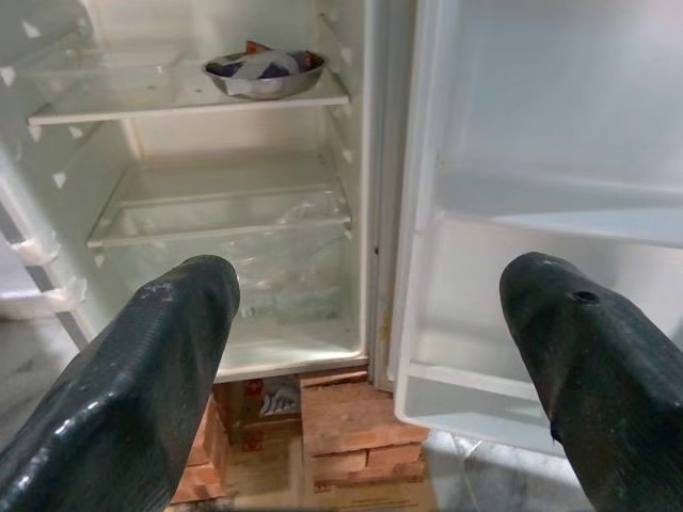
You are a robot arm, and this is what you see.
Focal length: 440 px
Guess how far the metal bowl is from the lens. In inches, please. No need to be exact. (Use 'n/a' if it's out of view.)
The distance between the lens and the metal bowl is 20 inches.
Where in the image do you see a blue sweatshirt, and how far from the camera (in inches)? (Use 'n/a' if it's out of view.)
n/a
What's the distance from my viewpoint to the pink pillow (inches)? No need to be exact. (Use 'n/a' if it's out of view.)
n/a
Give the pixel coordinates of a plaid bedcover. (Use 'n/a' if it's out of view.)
n/a
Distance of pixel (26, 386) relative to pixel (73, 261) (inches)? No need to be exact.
Pixel (26, 386) lies at a distance from pixel (73, 261) of about 25 inches.
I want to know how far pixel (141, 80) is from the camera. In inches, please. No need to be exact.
Looking through the camera, pixel (141, 80) is about 20 inches away.
